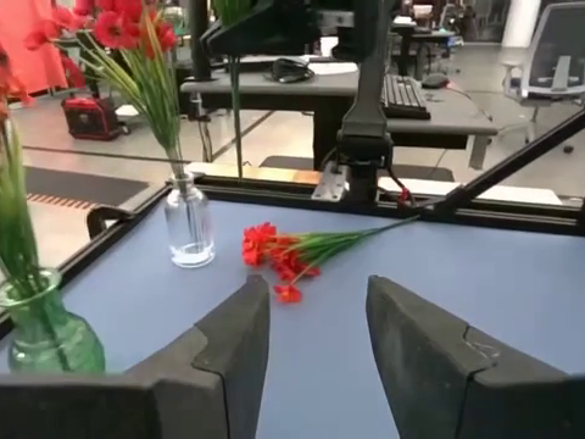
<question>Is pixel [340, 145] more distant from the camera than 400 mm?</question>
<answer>Yes</answer>
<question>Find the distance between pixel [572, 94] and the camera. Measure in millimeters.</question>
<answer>3543 mm</answer>
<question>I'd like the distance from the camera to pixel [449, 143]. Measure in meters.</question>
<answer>1.043 m</answer>
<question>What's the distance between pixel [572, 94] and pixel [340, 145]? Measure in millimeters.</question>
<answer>3899 mm</answer>
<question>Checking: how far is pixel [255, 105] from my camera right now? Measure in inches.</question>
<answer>40.9 in</answer>
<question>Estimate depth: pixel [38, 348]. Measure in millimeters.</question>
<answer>317 mm</answer>
